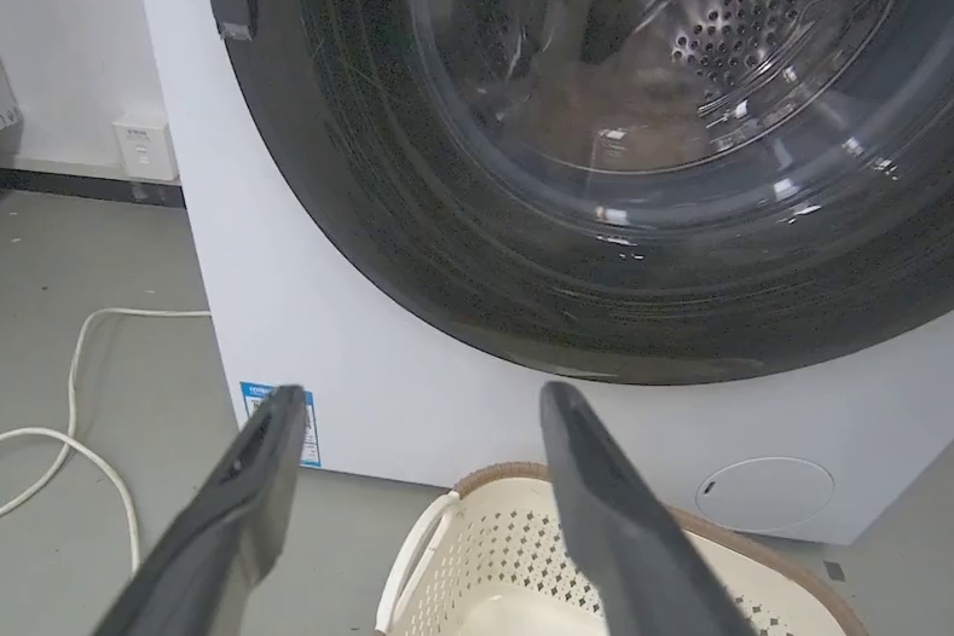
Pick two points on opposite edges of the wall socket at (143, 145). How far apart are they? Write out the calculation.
Actual span ≈ 11.8 cm
Endpoints: (136, 111), (151, 182)
Apparent span = √((151 − 136)² + (182 − 111)²) = 73 px
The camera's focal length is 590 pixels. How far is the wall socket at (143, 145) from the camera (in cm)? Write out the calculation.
Depth = focal length × actual span ÷ apparent span = 590 × 11.8 ÷ 73 = 95.4 cm
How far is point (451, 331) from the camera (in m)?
0.423
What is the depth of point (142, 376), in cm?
75.5
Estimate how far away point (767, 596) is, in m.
0.430
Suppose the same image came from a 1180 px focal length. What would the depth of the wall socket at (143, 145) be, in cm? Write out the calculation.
Depth = focal length × actual span ÷ apparent span = 1180 × 11.8 ÷ 73 = 190.7 cm
